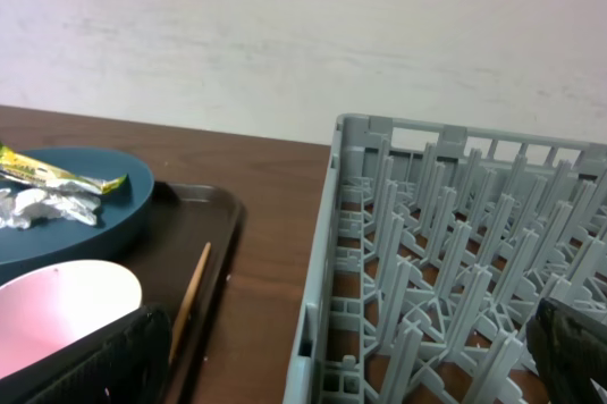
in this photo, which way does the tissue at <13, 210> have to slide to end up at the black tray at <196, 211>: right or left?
Right.
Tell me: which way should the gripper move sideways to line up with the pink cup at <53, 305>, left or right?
Left.
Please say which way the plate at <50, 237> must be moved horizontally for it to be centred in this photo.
Right.
